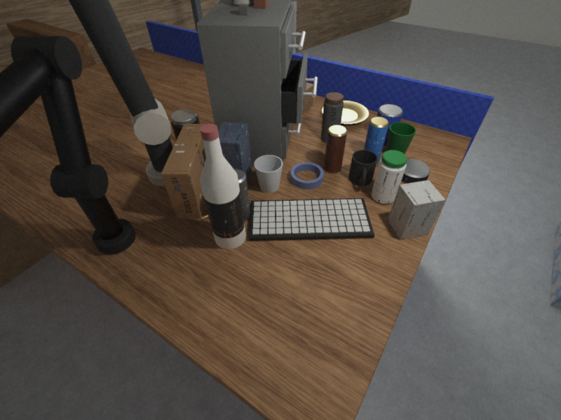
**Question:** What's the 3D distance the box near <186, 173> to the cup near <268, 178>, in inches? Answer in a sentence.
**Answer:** A straight line from the box near <186, 173> to the cup near <268, 178> would be 8.6 inches long.

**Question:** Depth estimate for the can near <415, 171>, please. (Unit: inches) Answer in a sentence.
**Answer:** The camera's distance to the can near <415, 171> comes out to 34.6 inches.

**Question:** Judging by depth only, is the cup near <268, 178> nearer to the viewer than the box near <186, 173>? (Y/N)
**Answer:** N.

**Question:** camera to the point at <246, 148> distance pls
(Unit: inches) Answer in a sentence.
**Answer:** The point at <246, 148> appears at a camera distance of 33.3 inches.

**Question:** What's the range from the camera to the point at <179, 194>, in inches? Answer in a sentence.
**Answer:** From where the picture was taken, the point at <179, 194> is about 29.6 inches away.

